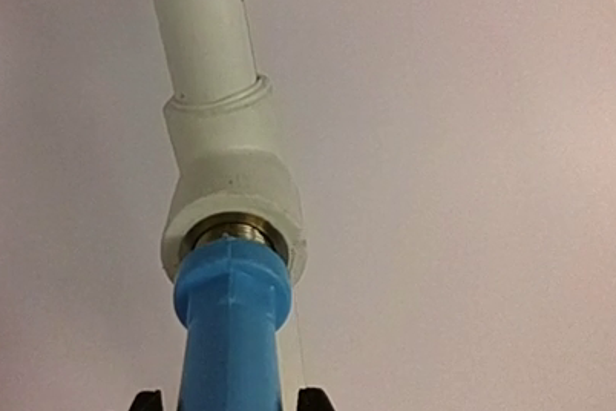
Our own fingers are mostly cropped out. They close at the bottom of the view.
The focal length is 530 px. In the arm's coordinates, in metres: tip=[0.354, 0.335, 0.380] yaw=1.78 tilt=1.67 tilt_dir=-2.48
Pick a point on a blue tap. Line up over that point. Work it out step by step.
Blue tap: at (232, 381)
Spot straight below the gripper: left of the image
Error right in the image ≈ -0.012 m, after correcting for the viewing angle (in raw pixels, the point is right of the landing spot)
Error up in the image ≈ -0.011 m
Image right, in the arm's axes = (cos(yaw), sin(yaw)) = (cos(1.78), sin(1.78)) = (-0.208, 0.978)
Image up, in the arm's axes = (-sin(yaw), cos(yaw)) = (-0.978, -0.208)
Move = error right × image right + error up × image up = -0.012 × (-0.208, 0.978) + (-0.011) × (-0.978, -0.208) = (0.013, -0.009) m
Goal = tip + move = (0.354, 0.335) + (0.013, -0.009) = (0.367, 0.326) m
Distance to move = √(0.013² + (-0.009)²) = 0.016 m
Lined up before the move (within 0.02 m)? 0.016 < 0.02, so yes
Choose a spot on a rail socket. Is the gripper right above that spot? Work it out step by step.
Rail socket: at (232, 197)
Spot straight below the gripper: left of the image
Error right in the image ≈ -0.038 m, after correcting for the viewing angle (in raw pixels, the point is right of the landing spot)
Error up in the image ≈ 0.033 m
Image right, in the arm's axes = (cos(yaw), sin(yaw)) = (cos(1.78), sin(1.78)) = (-0.208, 0.978)
Image up, in the arm's axes = (-sin(yaw), cos(yaw)) = (-0.978, -0.208)
Move = error right × image right + error up × image up = -0.038 × (-0.208, 0.978) + 0.033 × (-0.978, -0.208) = (-0.024, -0.044) m
Goal = tip + move = (0.354, 0.335) + (-0.024, -0.044) = (0.330, 0.291) m
Distance to move = √((-0.024)² + (-0.044)²) = 0.050 m
Lined up (within 0.02 m)? 0.050 ≥ 0.02, so no
